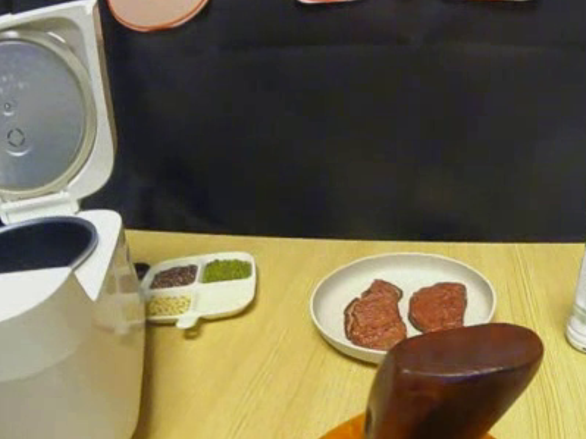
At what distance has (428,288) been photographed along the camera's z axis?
0.530 meters

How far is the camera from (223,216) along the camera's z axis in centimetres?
89.5

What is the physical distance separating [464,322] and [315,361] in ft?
0.539

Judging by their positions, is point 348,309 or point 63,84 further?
point 348,309

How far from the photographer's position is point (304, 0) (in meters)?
0.628

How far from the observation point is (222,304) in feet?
1.886

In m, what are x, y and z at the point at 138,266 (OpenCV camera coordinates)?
(-0.251, 0.085, 0.724)

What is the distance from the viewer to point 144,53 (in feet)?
2.536

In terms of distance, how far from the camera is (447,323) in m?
0.455

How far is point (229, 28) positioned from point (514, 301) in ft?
2.026

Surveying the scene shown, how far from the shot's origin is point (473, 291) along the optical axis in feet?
1.656

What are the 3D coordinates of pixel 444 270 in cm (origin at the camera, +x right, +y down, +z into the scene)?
(18.4, 7.3, 55.3)

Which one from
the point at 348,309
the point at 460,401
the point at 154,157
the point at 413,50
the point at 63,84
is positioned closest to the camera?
the point at 460,401

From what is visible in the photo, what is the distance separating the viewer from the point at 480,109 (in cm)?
60.6

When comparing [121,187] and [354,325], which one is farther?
[121,187]

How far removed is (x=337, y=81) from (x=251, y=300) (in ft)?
1.237

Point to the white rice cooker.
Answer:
(8, 361)

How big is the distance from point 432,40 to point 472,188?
25.9 cm

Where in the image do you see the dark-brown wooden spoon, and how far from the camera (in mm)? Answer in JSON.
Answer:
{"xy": [439, 405], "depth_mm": 78}
